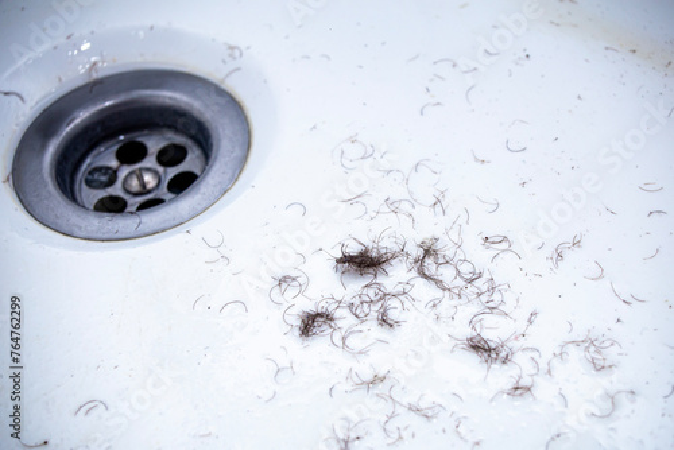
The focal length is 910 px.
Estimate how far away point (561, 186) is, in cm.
21.8
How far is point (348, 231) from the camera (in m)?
0.220
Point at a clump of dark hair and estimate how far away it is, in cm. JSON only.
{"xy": [317, 321], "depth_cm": 20.7}
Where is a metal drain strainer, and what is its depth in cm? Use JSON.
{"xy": [131, 154], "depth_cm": 26.1}
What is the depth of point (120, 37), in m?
0.257
